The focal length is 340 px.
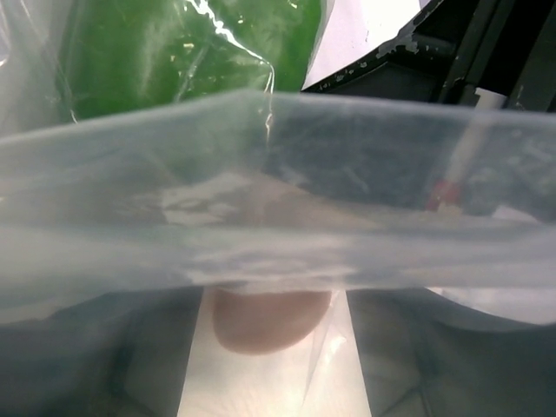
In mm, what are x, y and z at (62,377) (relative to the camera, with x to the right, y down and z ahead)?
(-36, 28, 56)

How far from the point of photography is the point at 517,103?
0.317 ft

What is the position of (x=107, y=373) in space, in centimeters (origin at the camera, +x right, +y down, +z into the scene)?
(-3.4, 3.2, 6.6)

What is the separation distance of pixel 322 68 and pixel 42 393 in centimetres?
23.5

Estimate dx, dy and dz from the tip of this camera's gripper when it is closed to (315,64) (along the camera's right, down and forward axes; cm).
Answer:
(2.7, -12.0, 8.2)

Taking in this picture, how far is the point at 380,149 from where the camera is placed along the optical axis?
0.110 meters

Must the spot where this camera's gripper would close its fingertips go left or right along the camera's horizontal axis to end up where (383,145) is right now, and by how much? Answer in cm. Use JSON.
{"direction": "right", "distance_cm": 3.6}

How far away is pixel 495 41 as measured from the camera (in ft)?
0.318

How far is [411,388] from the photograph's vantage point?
0.078 meters

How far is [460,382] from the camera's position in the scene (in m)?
0.060

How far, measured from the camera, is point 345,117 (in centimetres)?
11.2

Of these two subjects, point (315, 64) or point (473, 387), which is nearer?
point (473, 387)

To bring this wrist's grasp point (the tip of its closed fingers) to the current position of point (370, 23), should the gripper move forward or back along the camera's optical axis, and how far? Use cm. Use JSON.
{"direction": "forward", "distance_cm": 15.1}

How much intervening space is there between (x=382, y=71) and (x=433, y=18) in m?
0.022

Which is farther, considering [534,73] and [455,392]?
[534,73]

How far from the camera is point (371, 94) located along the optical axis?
0.128 meters

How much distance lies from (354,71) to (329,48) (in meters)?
0.134

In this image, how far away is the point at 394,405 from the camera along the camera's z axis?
0.089 meters

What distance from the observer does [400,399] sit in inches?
3.35

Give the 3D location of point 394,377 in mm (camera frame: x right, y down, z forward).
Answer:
(31, 44, 89)

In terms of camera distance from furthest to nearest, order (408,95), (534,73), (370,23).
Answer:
(370,23) → (408,95) → (534,73)

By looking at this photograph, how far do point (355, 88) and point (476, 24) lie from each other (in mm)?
43

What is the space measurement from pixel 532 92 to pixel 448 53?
0.027 metres

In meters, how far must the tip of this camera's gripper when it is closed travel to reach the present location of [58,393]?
0.100

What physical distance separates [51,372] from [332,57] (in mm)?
249

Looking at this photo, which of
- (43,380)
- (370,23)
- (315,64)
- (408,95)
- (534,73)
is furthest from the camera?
(370,23)

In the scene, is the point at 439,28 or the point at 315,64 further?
the point at 315,64
